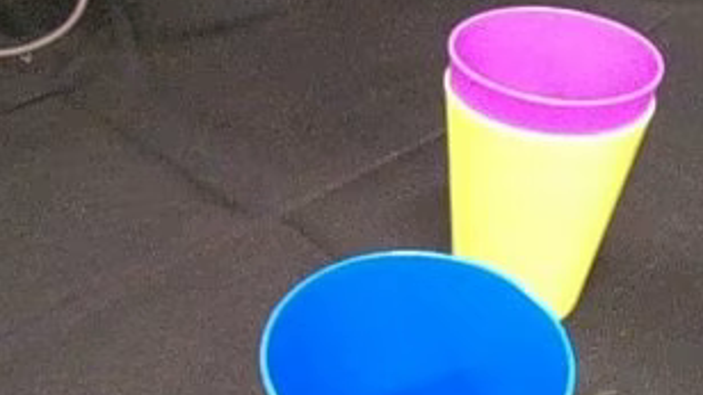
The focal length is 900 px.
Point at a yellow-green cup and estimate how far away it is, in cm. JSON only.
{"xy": [542, 211], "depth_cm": 27.0}
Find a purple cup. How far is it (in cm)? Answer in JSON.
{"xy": [548, 69], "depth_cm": 30.1}
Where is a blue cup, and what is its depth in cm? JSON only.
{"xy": [416, 371], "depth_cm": 22.7}
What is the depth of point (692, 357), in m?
0.297
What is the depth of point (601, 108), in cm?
24.6
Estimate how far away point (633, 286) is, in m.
0.325
